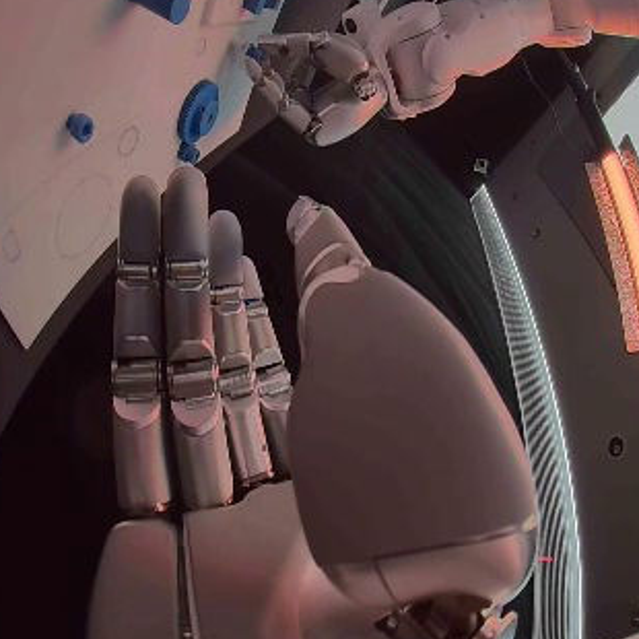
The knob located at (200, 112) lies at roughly 24.8 centimetres from the camera.
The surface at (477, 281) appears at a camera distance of 199.0 centimetres.
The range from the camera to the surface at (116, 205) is 21.4 centimetres.
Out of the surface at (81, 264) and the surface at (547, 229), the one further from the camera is the surface at (547, 229).
